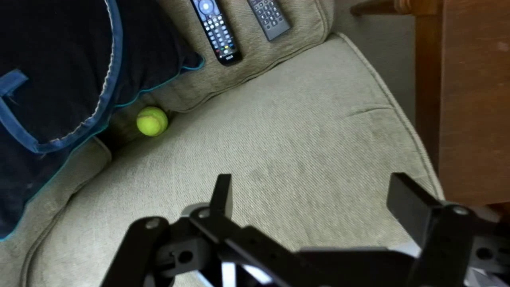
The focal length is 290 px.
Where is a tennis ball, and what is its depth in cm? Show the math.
Pixel: (152, 121)
Edges: (136, 121), (168, 121)
Apparent size = 168 - 136 = 32 px
Real size ≈ 6.7 cm
Depth = focal length · real size / apparent size = 290 · 6.7 / 32 = 60.7 cm
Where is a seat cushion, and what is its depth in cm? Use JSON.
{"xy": [259, 54], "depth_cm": 58.3}
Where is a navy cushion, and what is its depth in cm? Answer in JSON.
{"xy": [52, 64], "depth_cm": 37.0}
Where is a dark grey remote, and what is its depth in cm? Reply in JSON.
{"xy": [271, 18], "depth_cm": 53.2}
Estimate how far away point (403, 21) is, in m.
0.965
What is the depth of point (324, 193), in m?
0.391
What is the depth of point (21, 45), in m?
0.347
